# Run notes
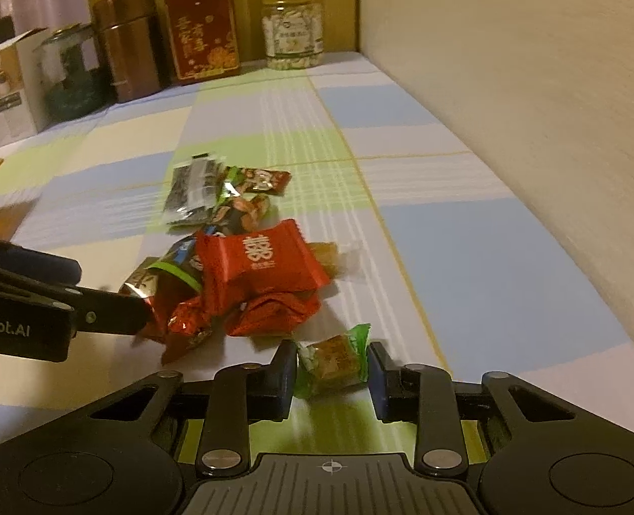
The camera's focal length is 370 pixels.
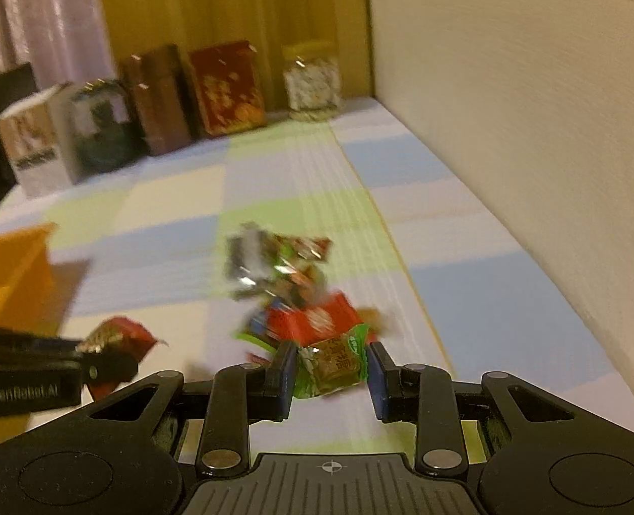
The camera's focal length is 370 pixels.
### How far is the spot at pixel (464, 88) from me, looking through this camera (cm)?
Its depth is about 37.7 cm.

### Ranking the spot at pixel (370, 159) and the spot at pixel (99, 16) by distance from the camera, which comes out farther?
It would be the spot at pixel (99, 16).

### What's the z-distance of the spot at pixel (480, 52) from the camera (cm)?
I'd estimate 32.2 cm.

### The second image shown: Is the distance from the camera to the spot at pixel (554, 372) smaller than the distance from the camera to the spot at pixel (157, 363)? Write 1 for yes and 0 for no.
1

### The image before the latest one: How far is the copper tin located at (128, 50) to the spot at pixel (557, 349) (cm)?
~67.4 cm

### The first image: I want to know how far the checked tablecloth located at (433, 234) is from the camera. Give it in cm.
It's roughly 24.7 cm from the lens.

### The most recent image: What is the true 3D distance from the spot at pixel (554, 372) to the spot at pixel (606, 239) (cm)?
Roughly 10.3 cm in a straight line.

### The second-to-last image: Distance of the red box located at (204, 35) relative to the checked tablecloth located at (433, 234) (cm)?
Straight line: 50.7 cm.

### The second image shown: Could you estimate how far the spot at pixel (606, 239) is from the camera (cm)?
Somewhere near 21.3 cm.

